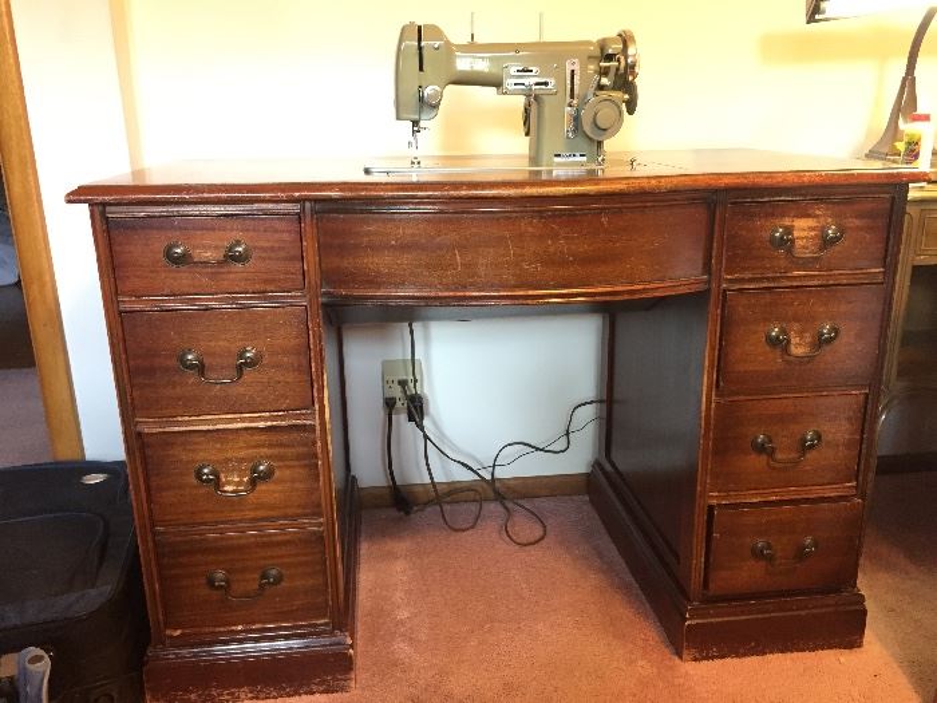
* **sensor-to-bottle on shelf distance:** 1.86 meters
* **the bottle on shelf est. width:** 0.05 meters
